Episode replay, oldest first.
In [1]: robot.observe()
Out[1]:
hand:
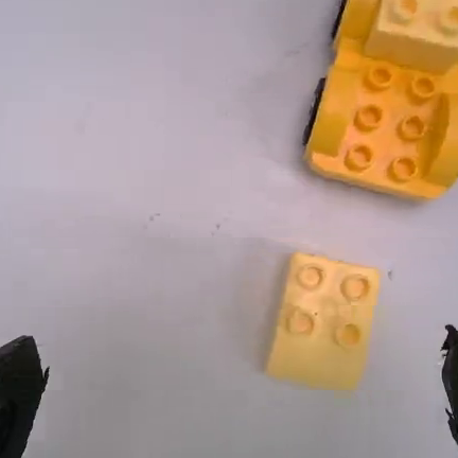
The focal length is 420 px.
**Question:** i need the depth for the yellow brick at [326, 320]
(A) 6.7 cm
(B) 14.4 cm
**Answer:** B

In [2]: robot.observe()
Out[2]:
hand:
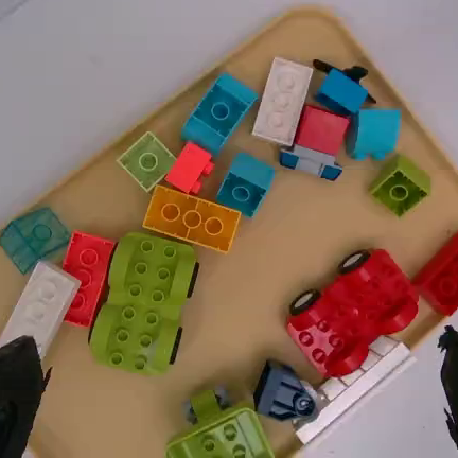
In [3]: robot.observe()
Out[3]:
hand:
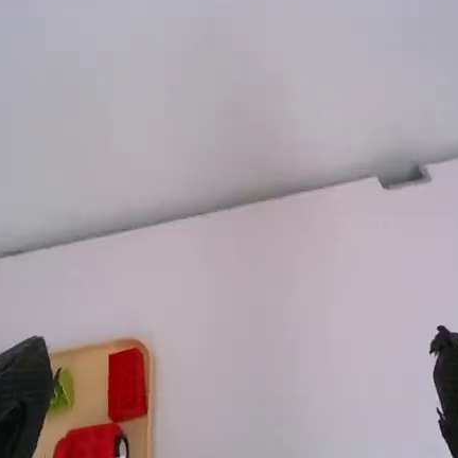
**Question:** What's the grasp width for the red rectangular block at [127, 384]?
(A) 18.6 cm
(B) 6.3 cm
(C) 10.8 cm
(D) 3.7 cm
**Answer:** D

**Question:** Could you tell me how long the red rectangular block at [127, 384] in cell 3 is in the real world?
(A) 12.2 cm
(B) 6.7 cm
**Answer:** B

